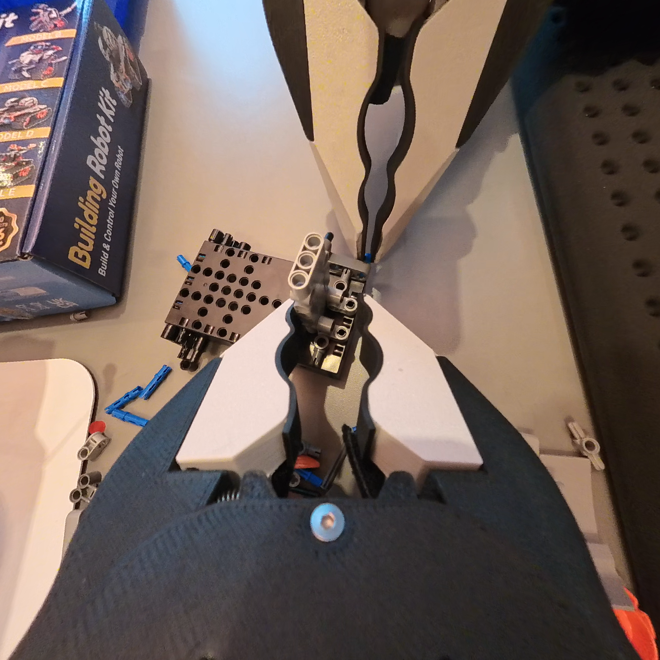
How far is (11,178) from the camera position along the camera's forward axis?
15.4cm

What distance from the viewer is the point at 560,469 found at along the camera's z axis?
13.9cm

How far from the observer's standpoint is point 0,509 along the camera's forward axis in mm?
162

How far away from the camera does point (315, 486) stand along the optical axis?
0.150 metres

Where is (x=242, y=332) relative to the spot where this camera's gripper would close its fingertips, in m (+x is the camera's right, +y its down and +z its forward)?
(-0.049, 0.017, 0.001)

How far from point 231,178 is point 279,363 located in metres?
0.189

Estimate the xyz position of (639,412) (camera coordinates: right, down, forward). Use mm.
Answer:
(147, 39, 132)

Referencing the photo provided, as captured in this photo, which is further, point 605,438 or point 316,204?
point 316,204

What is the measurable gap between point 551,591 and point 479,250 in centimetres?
17.7

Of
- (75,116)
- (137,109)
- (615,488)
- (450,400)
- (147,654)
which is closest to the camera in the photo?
(147,654)

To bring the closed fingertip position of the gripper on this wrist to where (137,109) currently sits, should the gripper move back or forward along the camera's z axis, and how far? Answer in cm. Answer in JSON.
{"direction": "forward", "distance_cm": 8.1}

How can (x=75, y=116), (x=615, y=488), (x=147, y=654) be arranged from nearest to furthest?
(x=147, y=654) < (x=615, y=488) < (x=75, y=116)

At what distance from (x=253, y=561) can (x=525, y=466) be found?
5.9cm

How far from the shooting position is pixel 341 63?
0.097 metres

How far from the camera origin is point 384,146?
0.685 ft

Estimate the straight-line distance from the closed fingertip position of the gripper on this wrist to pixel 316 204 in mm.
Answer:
92

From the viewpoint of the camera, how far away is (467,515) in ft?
0.176

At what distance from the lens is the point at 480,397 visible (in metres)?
0.079

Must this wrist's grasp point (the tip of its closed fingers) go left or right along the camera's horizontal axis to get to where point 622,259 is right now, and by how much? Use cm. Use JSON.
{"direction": "right", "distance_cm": 15.7}

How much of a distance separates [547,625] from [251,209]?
23.0 centimetres

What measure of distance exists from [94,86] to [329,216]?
0.598 feet

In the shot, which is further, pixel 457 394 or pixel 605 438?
pixel 605 438

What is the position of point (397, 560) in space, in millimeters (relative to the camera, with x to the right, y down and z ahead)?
(11, 37, 45)

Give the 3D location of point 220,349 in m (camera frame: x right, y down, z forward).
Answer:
(-0.071, 0.013, 0.178)

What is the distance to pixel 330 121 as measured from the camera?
10.9cm

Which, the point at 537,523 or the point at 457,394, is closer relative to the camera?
the point at 537,523

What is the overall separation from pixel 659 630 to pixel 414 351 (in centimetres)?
16.3
